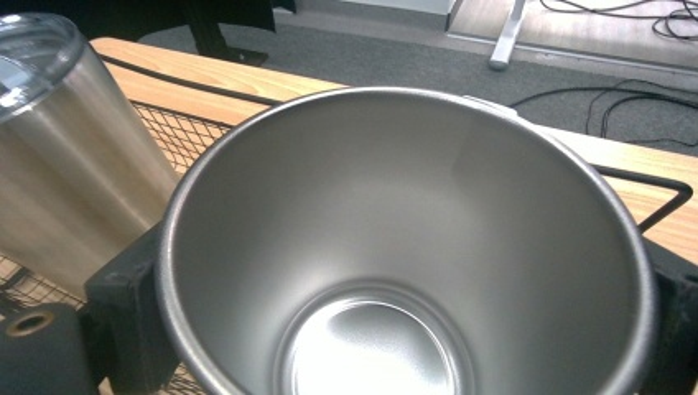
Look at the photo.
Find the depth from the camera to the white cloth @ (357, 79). I don't see the white cloth anywhere in the frame.
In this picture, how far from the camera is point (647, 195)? 271 mm
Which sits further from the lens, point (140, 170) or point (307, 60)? point (307, 60)
